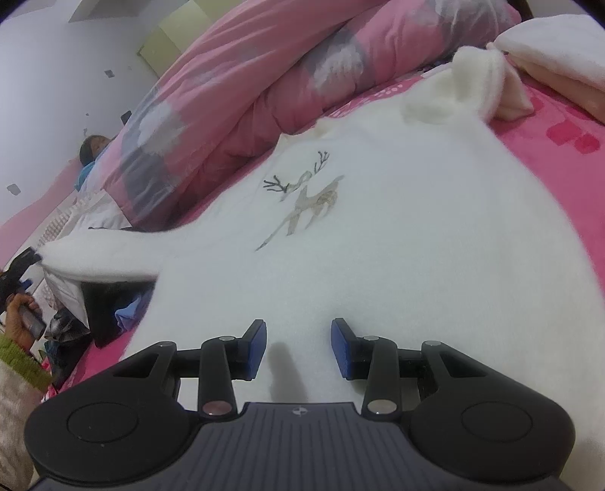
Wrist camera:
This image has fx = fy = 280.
The distance between the lens and pixel (126, 289) is 406 mm.
The 3D distance between pixel (290, 216) and pixel (114, 206) comes to 555 mm.
The photo places pixel (90, 329) at a depth of 441 mm.
The direct distance between pixel (458, 257) and pixel (126, 289) works out to 465 mm.
Seen from the camera, pixel (290, 216) lies at a depth of 294 mm.
Checking pixel (114, 206) against pixel (70, 191), the farther from the camera turns out to be pixel (70, 191).
Looking through the camera, pixel (141, 285) is about 422 mm away.
